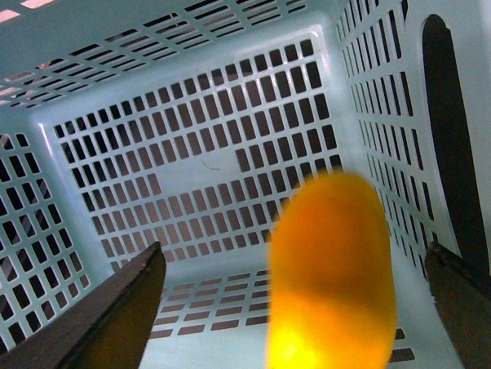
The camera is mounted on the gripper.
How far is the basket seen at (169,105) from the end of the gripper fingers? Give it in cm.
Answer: 23.8
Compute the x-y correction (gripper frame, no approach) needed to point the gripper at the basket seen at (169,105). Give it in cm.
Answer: left 9.4, then down 2.4
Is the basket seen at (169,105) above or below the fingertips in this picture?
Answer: above
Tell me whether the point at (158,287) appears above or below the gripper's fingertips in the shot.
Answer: below
